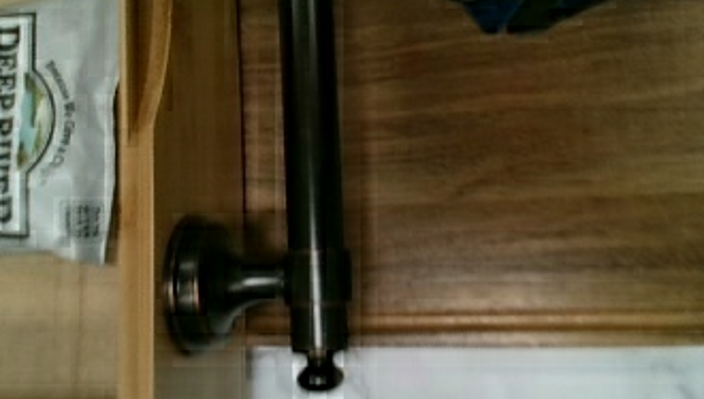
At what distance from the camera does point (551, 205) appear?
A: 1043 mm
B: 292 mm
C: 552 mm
B
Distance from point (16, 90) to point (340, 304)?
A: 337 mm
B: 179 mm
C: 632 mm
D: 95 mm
B
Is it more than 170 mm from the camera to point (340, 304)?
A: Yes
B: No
A
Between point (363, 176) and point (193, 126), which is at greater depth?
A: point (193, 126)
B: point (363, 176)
B
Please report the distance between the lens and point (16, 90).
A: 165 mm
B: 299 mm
B
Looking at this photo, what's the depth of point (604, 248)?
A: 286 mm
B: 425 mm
A
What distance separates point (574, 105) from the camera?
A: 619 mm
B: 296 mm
B
